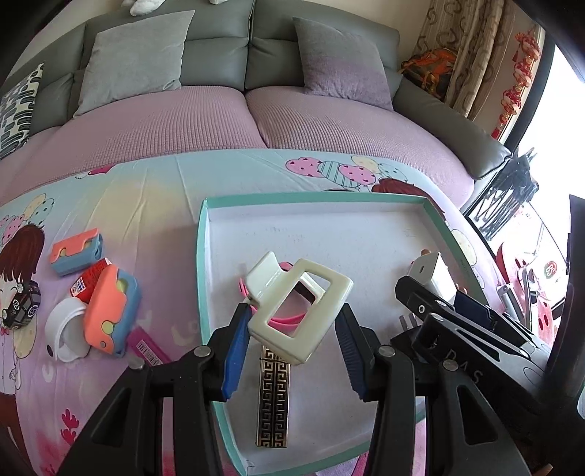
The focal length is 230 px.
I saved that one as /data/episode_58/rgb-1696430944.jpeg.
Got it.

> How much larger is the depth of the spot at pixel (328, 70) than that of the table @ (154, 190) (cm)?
around 35.1 cm
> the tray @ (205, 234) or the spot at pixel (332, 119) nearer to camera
the tray @ (205, 234)
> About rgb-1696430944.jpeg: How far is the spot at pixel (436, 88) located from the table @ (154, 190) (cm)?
around 141.8 cm
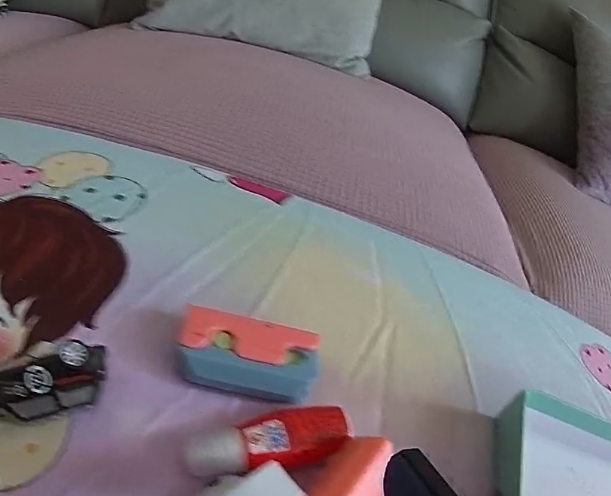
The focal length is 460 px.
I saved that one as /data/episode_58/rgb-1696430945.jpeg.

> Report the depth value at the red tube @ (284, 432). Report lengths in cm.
around 18.9 cm
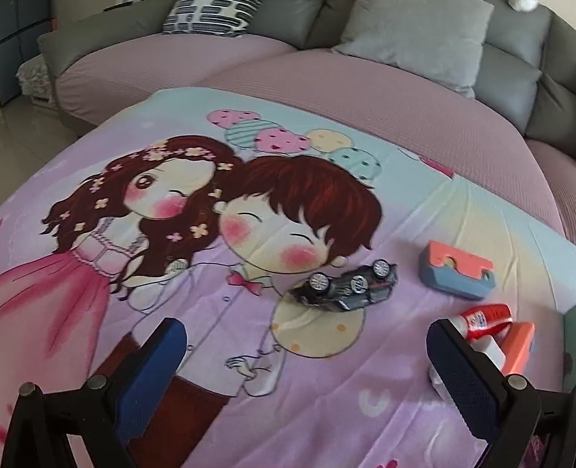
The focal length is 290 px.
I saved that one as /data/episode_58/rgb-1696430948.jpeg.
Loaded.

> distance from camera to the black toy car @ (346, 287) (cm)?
around 17.4 cm
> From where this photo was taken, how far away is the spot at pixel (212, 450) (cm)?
around 12.3 cm
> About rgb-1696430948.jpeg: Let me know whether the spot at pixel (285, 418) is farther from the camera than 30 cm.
no
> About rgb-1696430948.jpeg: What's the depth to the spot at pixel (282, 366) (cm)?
around 16.3 cm
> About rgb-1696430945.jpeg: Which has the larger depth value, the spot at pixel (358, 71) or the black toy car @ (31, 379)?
the spot at pixel (358, 71)
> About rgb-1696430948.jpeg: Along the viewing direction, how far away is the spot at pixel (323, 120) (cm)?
around 37.2 cm
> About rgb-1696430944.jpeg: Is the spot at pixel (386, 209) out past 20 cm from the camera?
yes
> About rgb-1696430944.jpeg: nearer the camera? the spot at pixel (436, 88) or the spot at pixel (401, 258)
the spot at pixel (401, 258)
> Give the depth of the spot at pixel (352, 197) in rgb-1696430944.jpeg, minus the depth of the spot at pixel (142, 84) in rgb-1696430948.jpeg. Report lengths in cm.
-31.0 cm
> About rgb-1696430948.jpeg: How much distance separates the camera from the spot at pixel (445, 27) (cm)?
around 53.2 cm
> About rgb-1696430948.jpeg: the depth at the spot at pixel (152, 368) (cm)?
around 8.0 cm
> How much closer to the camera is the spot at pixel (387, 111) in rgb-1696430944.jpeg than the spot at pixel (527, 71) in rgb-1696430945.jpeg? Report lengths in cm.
11.3 cm
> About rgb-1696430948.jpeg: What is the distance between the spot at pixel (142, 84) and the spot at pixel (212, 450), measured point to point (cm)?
around 71.3 cm
